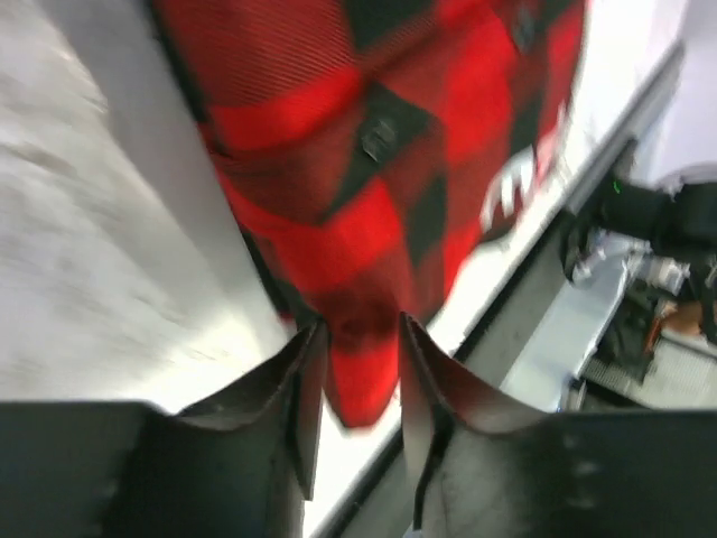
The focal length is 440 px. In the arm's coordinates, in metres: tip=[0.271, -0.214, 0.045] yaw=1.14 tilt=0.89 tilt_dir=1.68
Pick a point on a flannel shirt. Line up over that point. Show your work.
Flannel shirt: at (362, 120)
Where the gripper would land: (359, 325)
Offset right in the picture ≈ -0.007 m
Offset up in the picture ≈ 0.068 m
Picture right, in the arm's axes = (cos(yaw), sin(yaw)) = (cos(1.14), sin(1.14)) = (0.418, 0.909)
Picture up, in the arm's axes = (-sin(yaw), cos(yaw)) = (-0.909, 0.418)
Move = offset right * picture right + offset up * picture up = -0.007 * (0.418, 0.909) + 0.068 * (-0.909, 0.418) = (-0.065, 0.022) m
Target = tip + move = (0.271, -0.214) + (-0.065, 0.022) = (0.206, -0.192) m
Distance to move = sqrt((-0.065)^2 + 0.022^2) = 0.069 m
Already lined up (within 0.02 m)? 0.069 >= 0.02, so no
